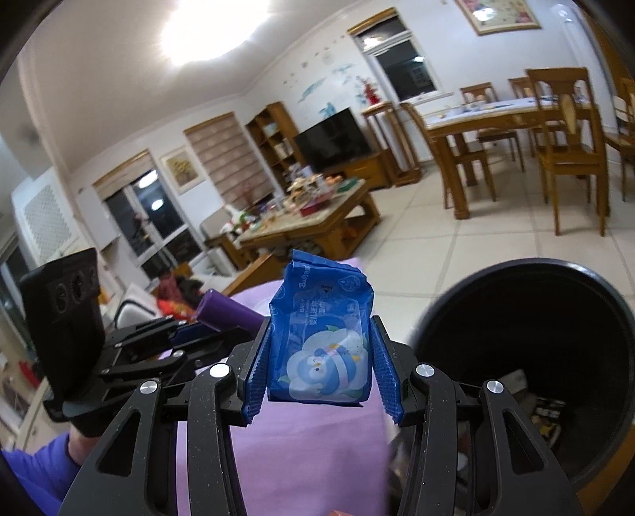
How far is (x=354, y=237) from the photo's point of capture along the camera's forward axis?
86.77 inches

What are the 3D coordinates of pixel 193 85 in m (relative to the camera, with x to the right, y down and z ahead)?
(-1.922, -2.755, 2.641)

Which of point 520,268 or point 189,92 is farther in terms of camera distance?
point 189,92

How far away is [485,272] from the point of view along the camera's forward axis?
0.28 metres

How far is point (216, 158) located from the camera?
3.83 meters

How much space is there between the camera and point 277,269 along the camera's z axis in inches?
52.50

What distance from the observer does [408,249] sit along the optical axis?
1820 mm

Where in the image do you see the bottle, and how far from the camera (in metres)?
(226, 314), 0.170 metres

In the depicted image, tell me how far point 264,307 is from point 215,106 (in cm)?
485.8

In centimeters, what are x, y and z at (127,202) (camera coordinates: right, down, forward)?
(-296.0, -98.8, 286.9)

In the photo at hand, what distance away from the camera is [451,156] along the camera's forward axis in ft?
5.14

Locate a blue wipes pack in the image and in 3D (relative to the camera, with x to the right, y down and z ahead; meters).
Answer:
[322, 341], at (0.001, 0.034, 0.107)

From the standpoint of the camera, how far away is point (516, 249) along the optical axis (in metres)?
1.20

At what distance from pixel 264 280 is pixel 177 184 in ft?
10.66

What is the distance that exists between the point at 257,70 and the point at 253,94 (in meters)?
0.67

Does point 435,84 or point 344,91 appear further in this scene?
point 344,91

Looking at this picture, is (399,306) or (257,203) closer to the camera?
(399,306)

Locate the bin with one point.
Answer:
(587, 286)

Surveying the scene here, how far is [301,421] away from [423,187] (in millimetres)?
2992

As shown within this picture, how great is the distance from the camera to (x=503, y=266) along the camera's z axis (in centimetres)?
26.1
